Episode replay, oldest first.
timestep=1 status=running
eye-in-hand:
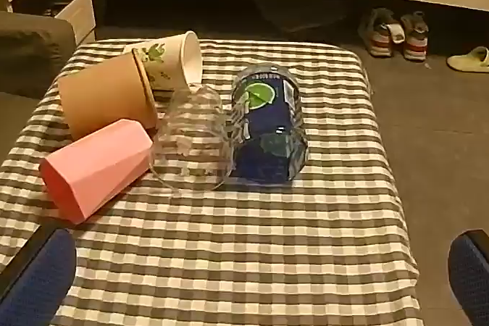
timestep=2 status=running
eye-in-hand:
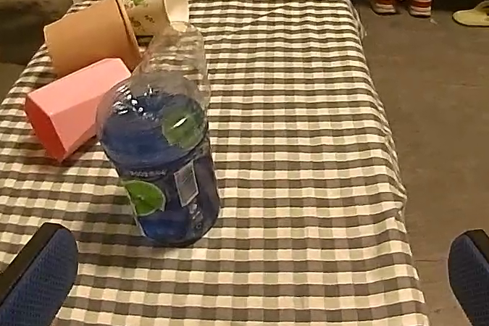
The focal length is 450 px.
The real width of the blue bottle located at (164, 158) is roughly 6.2 cm.
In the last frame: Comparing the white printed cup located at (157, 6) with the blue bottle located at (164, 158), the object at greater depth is the white printed cup.
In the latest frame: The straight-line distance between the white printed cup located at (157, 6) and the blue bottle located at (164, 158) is 26.6 cm.
